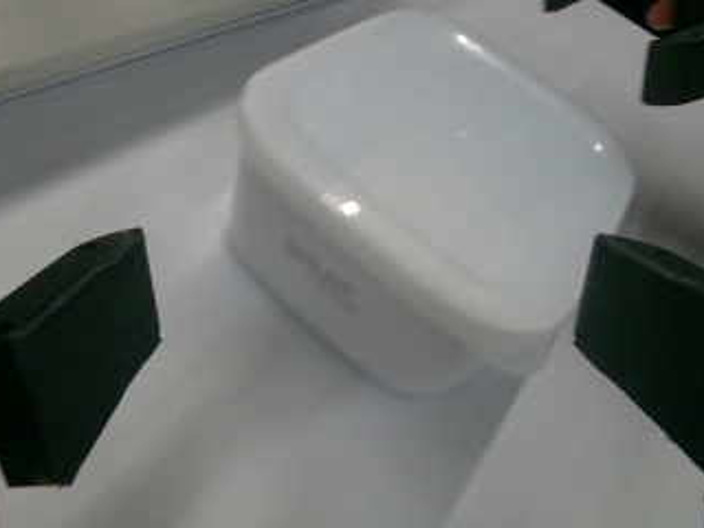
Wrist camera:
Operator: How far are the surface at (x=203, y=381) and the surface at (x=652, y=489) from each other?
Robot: 168 millimeters
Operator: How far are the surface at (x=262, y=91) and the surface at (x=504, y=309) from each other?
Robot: 91 millimeters
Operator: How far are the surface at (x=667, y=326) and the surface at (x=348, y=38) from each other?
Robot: 132 millimeters
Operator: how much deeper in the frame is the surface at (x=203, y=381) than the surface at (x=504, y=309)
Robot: 27 millimeters
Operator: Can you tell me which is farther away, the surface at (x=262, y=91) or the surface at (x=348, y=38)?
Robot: the surface at (x=348, y=38)
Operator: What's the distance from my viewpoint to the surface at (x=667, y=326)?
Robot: 77 millimeters
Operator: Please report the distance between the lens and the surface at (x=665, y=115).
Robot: 367 millimeters
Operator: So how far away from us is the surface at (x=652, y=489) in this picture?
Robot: 181 millimeters
